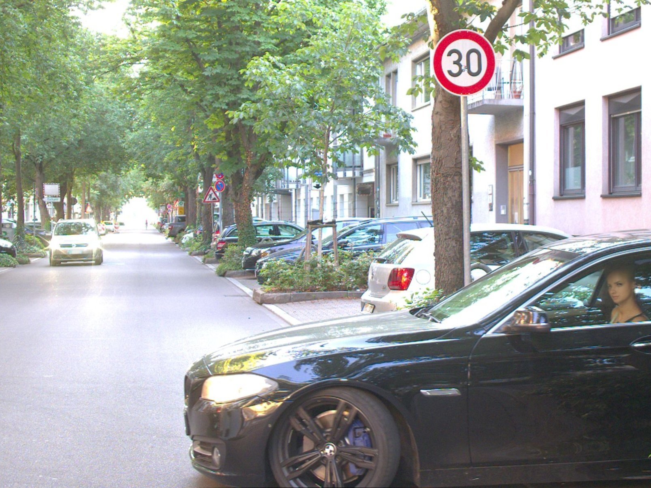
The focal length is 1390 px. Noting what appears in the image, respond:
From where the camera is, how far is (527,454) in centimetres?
722

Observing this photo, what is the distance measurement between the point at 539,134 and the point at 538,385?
25.4 m

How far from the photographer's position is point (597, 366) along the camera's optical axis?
717 centimetres

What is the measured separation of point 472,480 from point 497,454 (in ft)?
0.63

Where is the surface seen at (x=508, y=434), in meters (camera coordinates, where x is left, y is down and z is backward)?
(-0.94, 0.98, -7.19)

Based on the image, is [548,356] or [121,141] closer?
[548,356]

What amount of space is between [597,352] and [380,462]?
126 centimetres

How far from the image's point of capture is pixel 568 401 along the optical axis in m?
7.22

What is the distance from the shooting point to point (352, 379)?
7115 mm

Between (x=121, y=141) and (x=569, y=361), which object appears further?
(x=121, y=141)

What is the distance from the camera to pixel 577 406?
7.17 metres

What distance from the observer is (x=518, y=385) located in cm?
714

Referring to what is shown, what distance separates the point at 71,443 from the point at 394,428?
3.13 metres

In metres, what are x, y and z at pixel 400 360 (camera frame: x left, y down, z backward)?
(-0.39, 0.60, -7.22)

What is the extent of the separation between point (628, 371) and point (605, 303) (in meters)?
0.41

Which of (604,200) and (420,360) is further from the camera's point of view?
(604,200)

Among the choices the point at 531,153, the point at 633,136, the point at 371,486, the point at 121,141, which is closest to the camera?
the point at 371,486

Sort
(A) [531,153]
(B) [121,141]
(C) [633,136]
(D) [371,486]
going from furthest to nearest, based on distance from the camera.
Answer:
(B) [121,141]
(A) [531,153]
(C) [633,136]
(D) [371,486]

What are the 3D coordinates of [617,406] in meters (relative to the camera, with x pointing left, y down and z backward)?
(-1.51, 0.83, -7.21)

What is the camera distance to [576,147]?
29.9 m

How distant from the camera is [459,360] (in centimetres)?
723

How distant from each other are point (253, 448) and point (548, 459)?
1524 millimetres

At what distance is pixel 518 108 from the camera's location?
1314 inches
